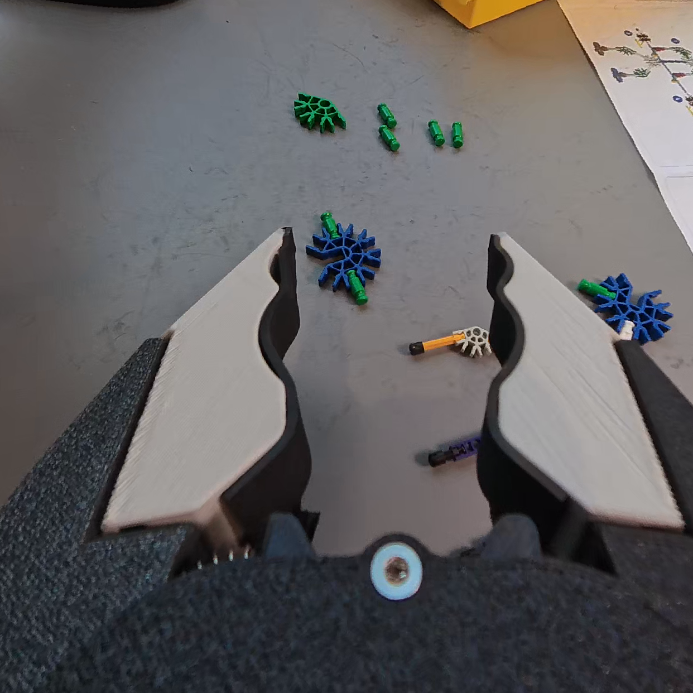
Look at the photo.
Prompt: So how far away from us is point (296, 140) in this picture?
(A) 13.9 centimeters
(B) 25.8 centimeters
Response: B

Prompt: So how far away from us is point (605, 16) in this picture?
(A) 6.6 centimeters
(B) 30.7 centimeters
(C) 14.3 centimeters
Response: B

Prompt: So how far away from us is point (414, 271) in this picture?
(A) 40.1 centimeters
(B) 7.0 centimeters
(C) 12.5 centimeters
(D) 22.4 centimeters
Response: D

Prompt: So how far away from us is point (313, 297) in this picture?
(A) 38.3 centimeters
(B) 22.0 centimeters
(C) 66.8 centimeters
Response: B

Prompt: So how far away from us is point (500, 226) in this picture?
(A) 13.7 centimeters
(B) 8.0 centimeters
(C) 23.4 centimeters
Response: C

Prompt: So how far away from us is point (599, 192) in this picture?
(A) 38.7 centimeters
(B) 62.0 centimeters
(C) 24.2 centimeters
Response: C

